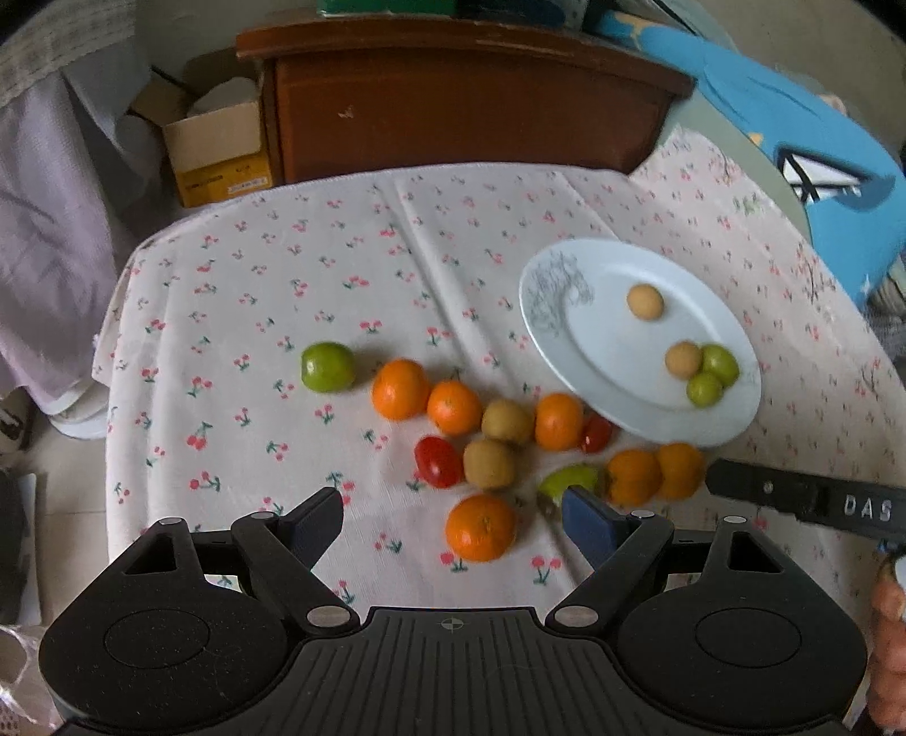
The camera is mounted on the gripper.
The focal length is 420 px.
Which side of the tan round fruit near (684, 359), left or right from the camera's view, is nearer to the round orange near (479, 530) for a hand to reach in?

left

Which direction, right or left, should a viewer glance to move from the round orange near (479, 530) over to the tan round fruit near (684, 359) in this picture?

right

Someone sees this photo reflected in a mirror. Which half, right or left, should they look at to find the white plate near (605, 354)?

left

